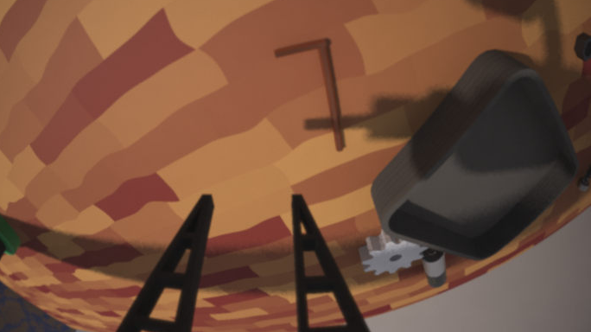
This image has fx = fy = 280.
**The spot at [290, 274] sits on which side of the fingers, left or right?**
right

**Side offset from my fingertips to the tray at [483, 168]?**
right by 0.148 meters

**is the hex key left of the jaws
True or false?**
false

**Are the jaws nearer the nut or the battery?**
the battery

**Which of the gear and the bolt is closer to the fingertips?**
the gear

**The spot at [153, 237] sits on which side of the fingers, left or right?**
left

